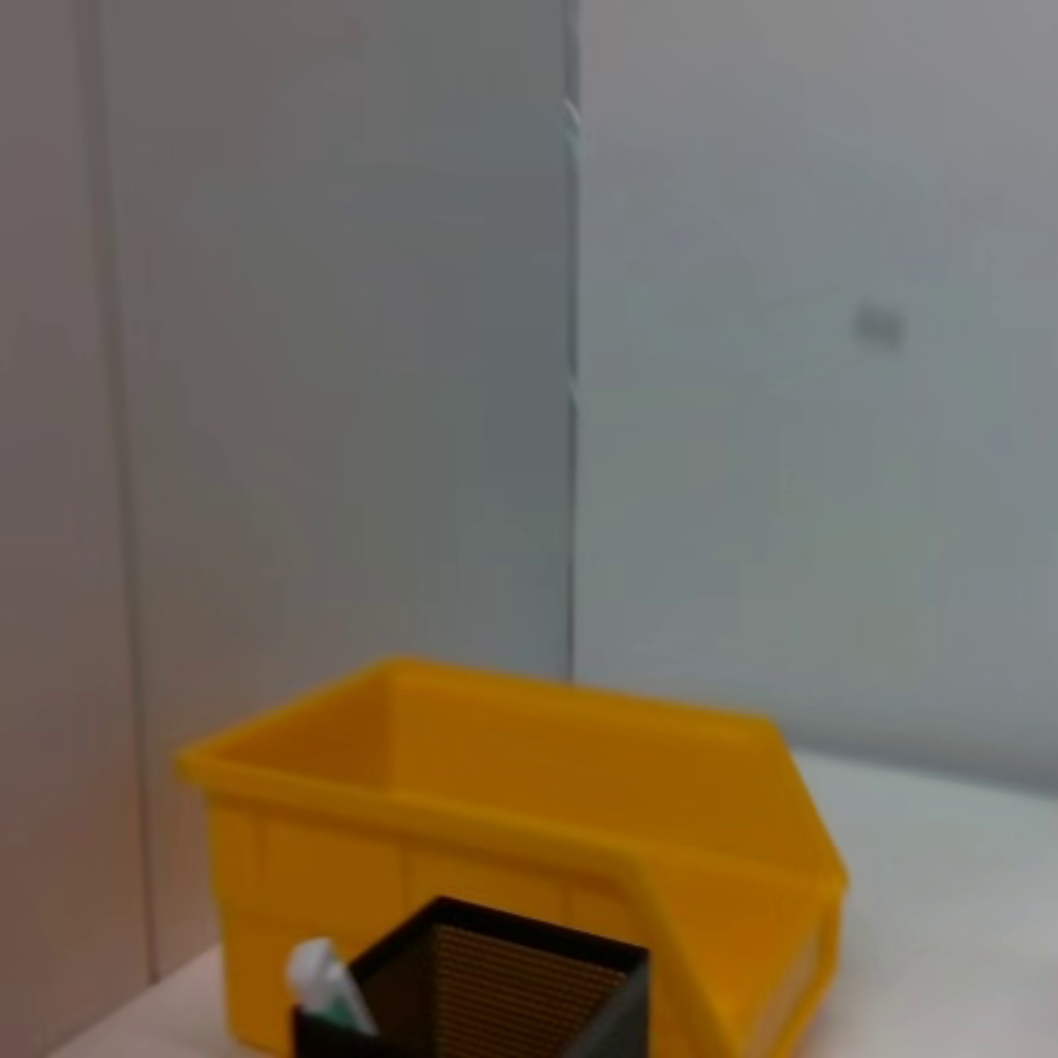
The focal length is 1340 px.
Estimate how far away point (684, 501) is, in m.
0.877
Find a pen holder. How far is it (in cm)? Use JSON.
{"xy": [466, 981], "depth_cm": 40.3}
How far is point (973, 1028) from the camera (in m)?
0.542
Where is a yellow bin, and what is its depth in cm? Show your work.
Location: (653, 825)
Edges: (213, 855), (841, 863)
Span in the image = √((841 − 213)² + (863 − 855)²) = 628 px
Actual span ≈ 24.0 cm
Distance = focal length × actual span ÷ span in the image = 1340 × 24.0 ÷ 628 = 51.2 cm
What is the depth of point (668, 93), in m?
0.827
